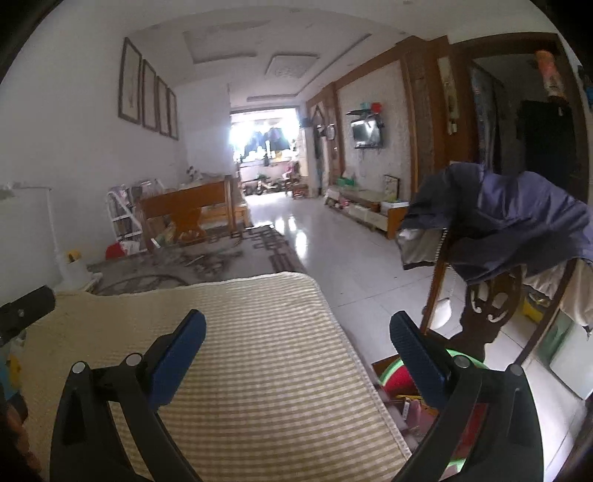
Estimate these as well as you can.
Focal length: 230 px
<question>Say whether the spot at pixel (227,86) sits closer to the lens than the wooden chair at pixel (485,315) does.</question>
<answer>no</answer>
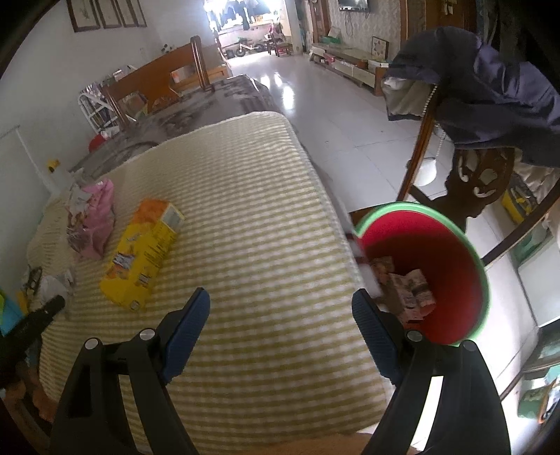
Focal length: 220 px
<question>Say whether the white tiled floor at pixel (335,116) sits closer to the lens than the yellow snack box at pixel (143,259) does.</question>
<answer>no</answer>
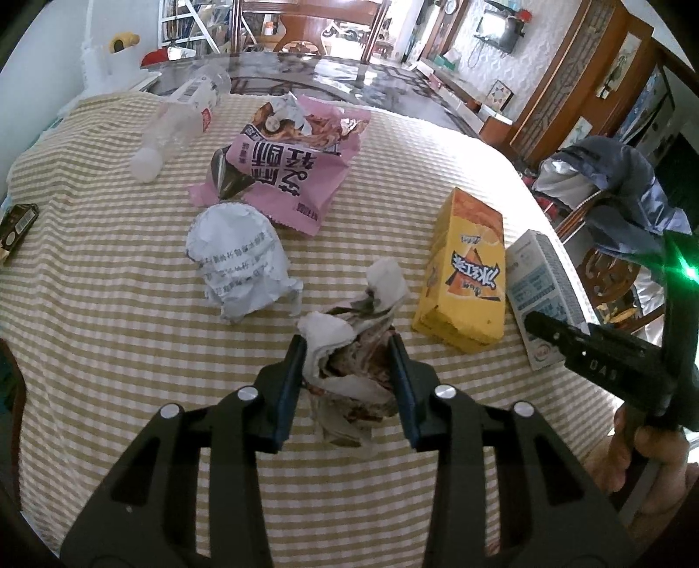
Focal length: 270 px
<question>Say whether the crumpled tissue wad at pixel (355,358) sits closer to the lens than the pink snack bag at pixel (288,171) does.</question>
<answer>yes</answer>
